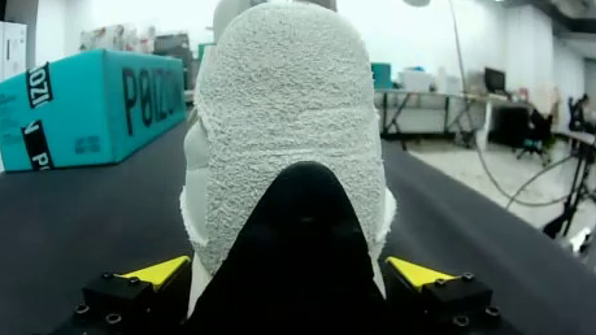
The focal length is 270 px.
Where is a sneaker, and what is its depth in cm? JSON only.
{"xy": [288, 129], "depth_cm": 7.9}
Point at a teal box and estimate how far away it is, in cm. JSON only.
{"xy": [94, 108], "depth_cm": 29.0}
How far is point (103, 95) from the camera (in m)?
0.288
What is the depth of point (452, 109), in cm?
335.3
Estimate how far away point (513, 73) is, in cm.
329.3
